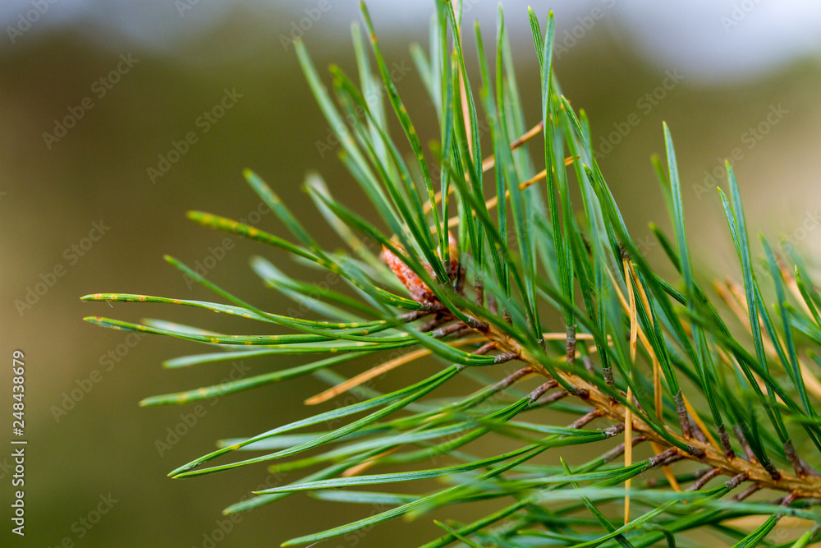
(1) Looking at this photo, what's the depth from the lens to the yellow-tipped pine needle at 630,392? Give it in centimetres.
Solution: approx. 9.1 centimetres
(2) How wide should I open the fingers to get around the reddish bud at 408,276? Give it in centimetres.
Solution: approx. 0.5 centimetres
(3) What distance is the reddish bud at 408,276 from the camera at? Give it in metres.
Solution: approx. 0.098 metres
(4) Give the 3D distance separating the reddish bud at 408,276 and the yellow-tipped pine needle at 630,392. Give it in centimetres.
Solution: approx. 3.9 centimetres
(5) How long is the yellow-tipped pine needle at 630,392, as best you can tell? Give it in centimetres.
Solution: approx. 4.0 centimetres
